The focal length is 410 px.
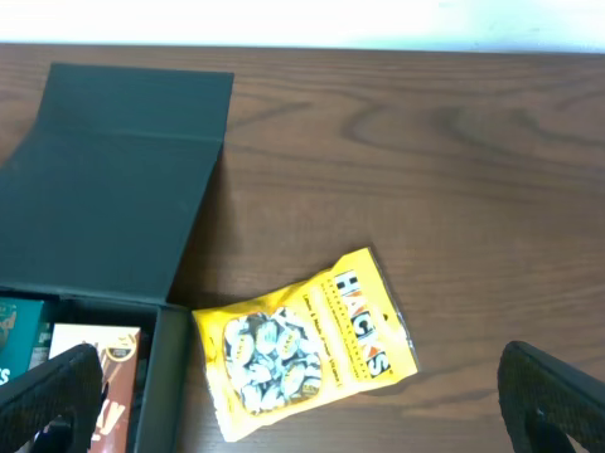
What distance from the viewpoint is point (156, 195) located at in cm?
35.6

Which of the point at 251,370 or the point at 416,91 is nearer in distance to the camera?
the point at 251,370

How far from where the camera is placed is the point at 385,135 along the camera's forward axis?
0.40 metres

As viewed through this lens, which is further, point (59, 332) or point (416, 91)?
point (416, 91)

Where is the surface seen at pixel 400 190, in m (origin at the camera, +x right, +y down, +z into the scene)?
(0.092, -0.034, 0.390)

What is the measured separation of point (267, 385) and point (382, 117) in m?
0.27

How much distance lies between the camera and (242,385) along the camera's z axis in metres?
0.33

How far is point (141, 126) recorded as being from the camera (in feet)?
1.35

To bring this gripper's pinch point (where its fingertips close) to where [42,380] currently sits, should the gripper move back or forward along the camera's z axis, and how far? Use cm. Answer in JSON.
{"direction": "back", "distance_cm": 2.0}

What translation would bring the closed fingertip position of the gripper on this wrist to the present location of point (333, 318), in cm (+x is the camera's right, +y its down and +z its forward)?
(2.8, 4.2, 24.4)

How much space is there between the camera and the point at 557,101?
40.7cm

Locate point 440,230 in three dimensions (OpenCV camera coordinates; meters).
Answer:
(0.127, 0.004, 0.379)

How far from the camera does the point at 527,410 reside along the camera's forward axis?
83 millimetres

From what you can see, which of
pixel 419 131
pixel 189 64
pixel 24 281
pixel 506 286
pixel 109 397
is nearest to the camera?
pixel 24 281

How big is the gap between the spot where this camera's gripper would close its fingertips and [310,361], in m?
0.25

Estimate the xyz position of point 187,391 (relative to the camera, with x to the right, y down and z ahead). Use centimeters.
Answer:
(-10.0, 14.3, 35.1)

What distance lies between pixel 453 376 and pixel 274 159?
254 mm

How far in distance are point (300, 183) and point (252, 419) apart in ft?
0.69

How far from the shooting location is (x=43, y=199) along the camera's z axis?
0.35m

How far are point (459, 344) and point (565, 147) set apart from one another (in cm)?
21.6

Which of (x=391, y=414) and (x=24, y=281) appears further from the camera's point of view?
(x=391, y=414)

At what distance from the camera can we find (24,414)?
0.07m

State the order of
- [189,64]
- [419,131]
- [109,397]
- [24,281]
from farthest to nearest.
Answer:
[189,64], [419,131], [109,397], [24,281]

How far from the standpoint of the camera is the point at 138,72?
0.43 metres

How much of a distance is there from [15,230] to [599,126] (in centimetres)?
53.7

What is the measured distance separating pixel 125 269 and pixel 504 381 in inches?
10.91

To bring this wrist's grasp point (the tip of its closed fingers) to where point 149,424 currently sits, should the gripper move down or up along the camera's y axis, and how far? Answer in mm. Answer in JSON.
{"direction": "down", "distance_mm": 104}
